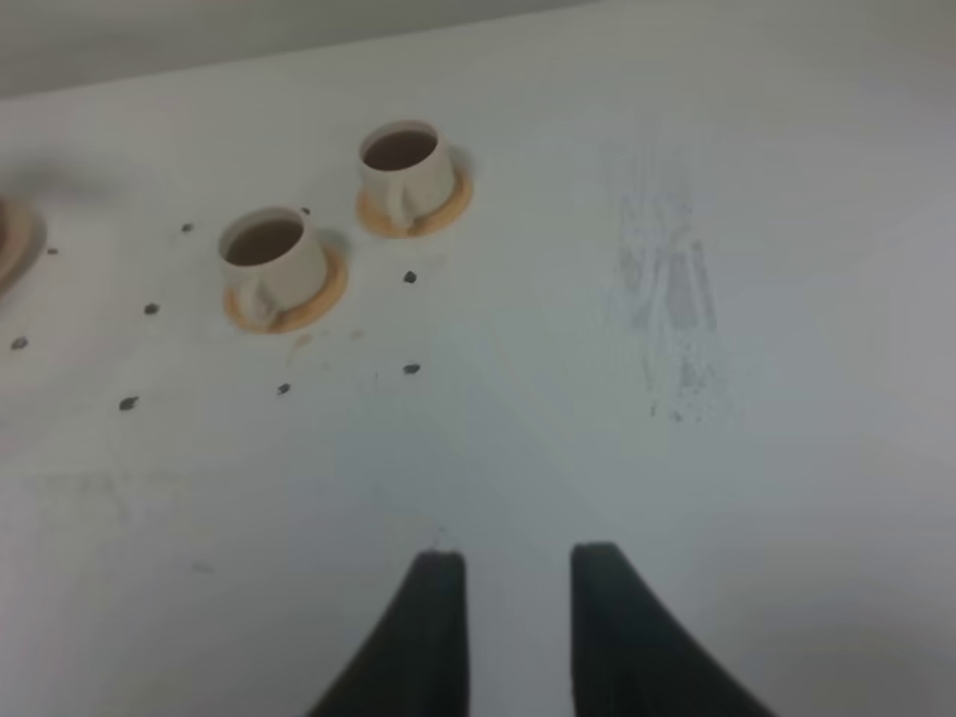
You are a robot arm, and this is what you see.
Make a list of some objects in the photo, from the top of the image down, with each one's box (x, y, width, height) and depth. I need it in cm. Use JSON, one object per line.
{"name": "white cup", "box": [360, 121, 96, 109], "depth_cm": 52.2}
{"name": "round wooden coaster", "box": [356, 167, 118, 71], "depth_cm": 56.7}
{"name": "white cup", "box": [218, 208, 109, 119], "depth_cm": 49.4}
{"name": "round wooden coaster", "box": [224, 245, 124, 90], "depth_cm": 53.8}

